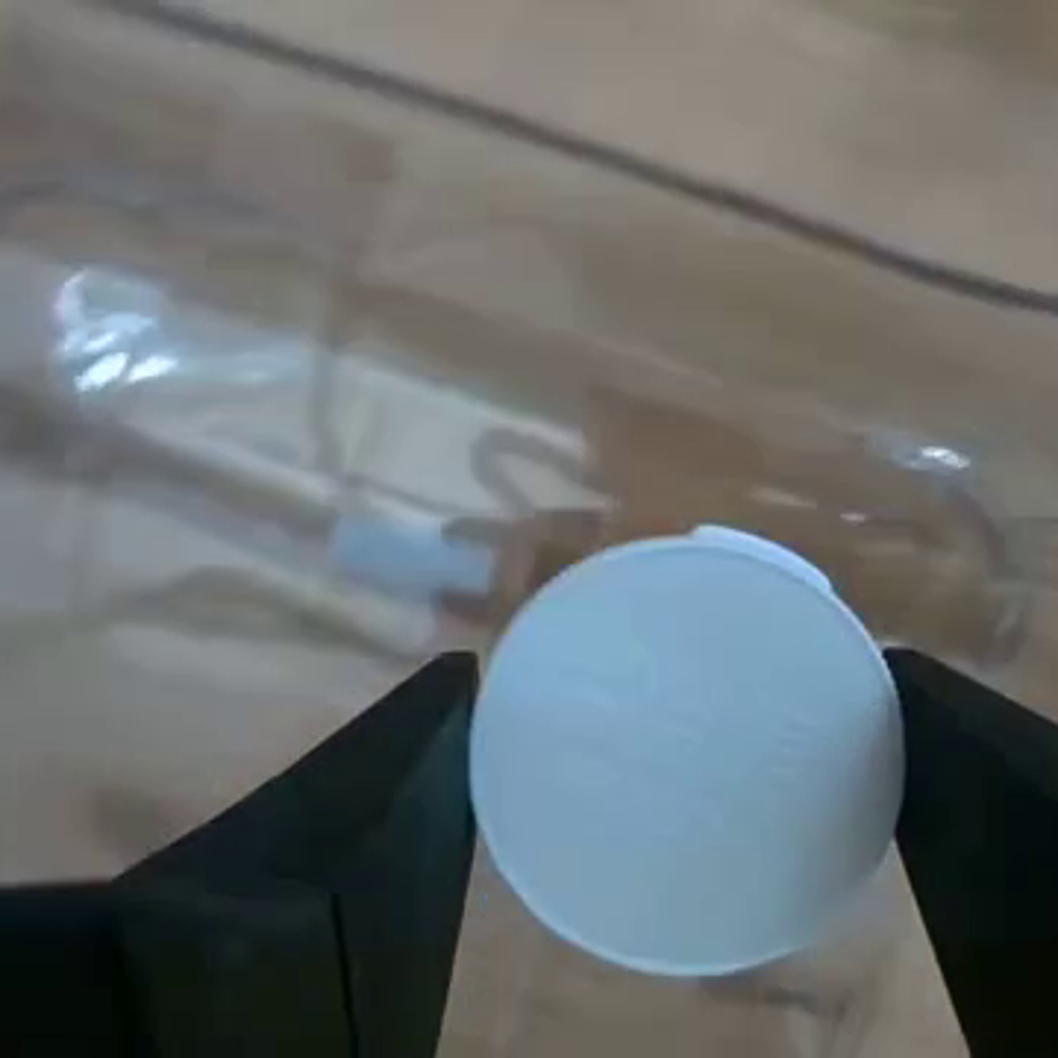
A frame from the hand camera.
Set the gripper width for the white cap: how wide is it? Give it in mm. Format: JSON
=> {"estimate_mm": 43}
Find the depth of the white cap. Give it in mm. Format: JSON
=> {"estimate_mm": 94}
